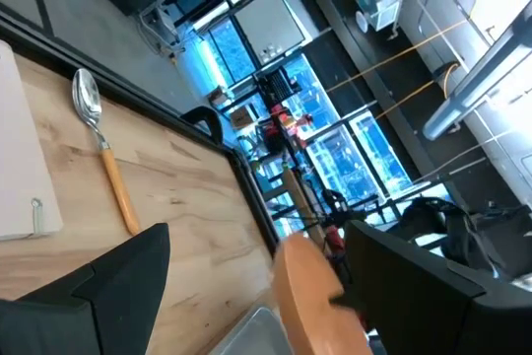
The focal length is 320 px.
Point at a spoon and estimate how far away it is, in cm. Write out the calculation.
Position in the image: (85, 93)
Opposite edges: (78, 70), (119, 207)
Span in the image = √((119 − 78)² + (207 − 70)²) = 143 px
Actual span ≈ 15.5 cm
Depth = focal length × actual span / span in the image = 320 × 15.5 / 143 = 34.7 cm
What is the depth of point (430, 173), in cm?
411.3
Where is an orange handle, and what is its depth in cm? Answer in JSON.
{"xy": [122, 197], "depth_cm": 33.6}
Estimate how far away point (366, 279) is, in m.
0.091
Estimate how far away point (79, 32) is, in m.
2.311
